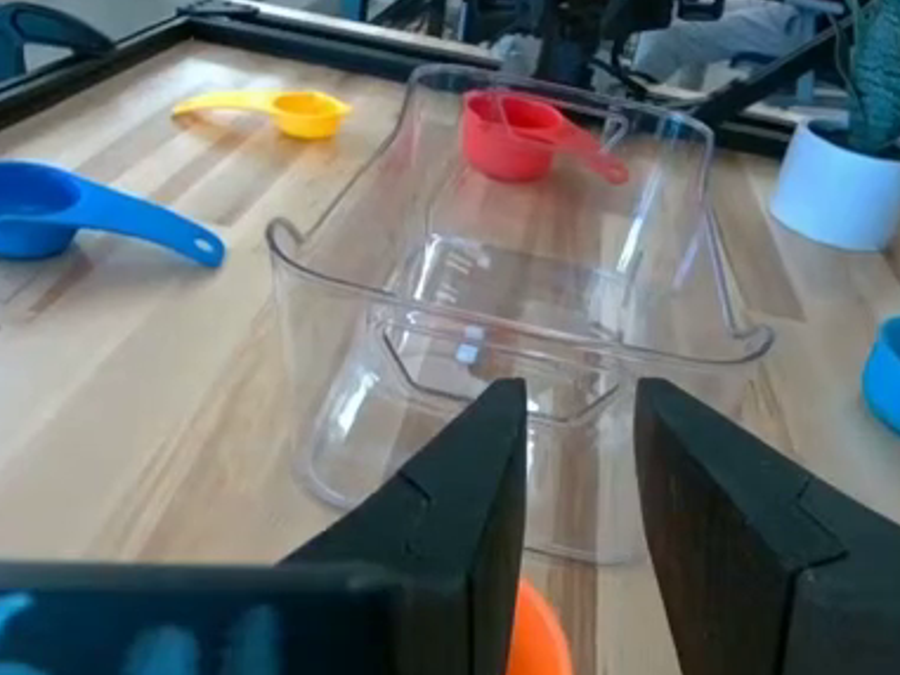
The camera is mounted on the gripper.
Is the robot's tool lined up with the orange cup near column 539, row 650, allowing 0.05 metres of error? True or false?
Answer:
false
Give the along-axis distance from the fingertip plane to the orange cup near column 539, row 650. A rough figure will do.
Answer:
0.06 metres
